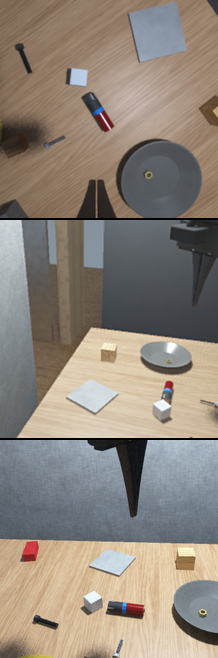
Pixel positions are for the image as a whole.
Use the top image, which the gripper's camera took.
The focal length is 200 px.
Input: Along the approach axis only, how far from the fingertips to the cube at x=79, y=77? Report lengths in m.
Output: 0.194 meters.
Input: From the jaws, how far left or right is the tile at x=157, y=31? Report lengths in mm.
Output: Right: 107 millimeters.
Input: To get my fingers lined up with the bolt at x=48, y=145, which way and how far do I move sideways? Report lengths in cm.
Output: Left: 8.4 centimeters.
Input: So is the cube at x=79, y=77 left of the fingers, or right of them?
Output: Left.
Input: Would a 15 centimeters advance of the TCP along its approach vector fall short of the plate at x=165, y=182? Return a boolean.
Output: True
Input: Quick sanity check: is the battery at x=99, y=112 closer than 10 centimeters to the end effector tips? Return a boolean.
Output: False
